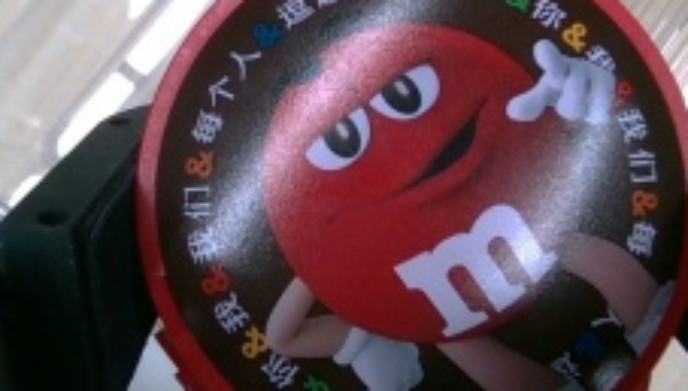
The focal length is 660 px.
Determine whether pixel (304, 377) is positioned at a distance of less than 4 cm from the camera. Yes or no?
no
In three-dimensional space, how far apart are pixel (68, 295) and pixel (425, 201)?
About 4.0 cm apart.
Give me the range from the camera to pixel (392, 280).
Somewhere near 7.6 cm.
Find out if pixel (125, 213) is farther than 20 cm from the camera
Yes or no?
no
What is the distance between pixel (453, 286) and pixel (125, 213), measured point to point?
I'd say 3.9 cm.
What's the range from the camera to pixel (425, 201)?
Looks like 7.5 cm.
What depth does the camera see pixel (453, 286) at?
I'd say 7.6 cm.
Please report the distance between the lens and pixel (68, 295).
Looks like 7.1 cm.
